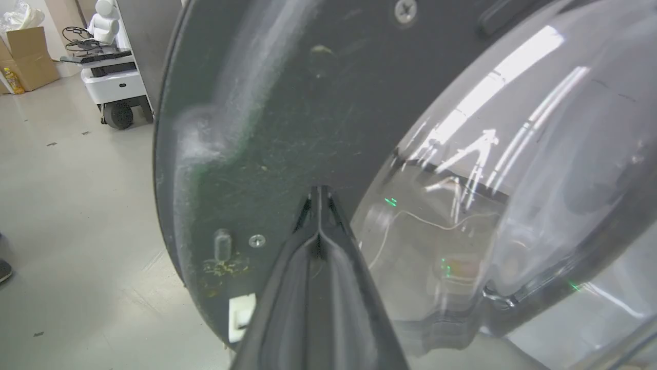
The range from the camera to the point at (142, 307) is 0.60 m.
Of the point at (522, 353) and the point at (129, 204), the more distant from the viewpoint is the point at (129, 204).
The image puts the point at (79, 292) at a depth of 0.63 m.
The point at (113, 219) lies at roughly 0.85 m from the camera.
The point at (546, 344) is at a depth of 0.45 m.
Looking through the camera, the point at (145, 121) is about 1.58 m away.
